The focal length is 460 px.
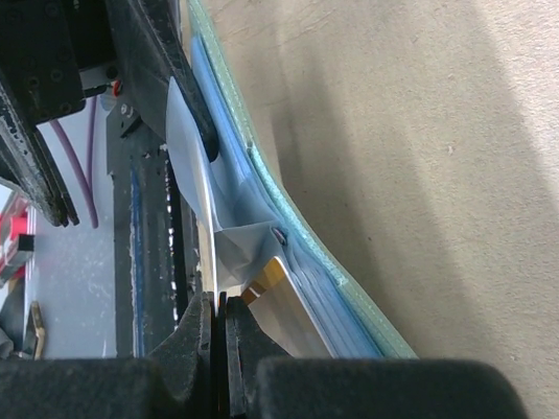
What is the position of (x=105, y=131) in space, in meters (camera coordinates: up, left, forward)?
(0.085, 0.190, 0.473)

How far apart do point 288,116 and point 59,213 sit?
0.464 ft

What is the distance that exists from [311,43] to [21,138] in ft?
0.506

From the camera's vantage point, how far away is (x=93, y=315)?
0.449 m

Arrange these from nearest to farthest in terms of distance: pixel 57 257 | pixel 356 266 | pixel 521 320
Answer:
pixel 521 320
pixel 356 266
pixel 57 257

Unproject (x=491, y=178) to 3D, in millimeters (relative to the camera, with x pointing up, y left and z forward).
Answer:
(10, -69, 156)

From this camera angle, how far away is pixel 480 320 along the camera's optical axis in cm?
15.5

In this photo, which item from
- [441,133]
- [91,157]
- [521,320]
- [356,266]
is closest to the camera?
[521,320]

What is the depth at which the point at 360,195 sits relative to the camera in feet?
0.653

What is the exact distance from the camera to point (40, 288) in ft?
2.184

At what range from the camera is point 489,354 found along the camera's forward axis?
15.2 centimetres

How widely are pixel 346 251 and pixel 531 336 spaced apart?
7.7cm

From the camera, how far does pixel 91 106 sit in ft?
1.672

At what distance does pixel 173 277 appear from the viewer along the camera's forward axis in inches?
12.87

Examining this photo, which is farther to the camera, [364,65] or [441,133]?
[364,65]

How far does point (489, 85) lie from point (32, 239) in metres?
0.782

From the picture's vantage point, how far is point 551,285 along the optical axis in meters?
0.140

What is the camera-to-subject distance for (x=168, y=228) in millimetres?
339

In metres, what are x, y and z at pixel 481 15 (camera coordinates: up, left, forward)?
(0.067, -0.069, 0.163)

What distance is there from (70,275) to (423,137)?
48.4cm

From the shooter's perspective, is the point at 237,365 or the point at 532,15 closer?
the point at 237,365

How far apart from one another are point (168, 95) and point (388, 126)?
0.090 metres

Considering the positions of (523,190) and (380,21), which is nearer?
(523,190)
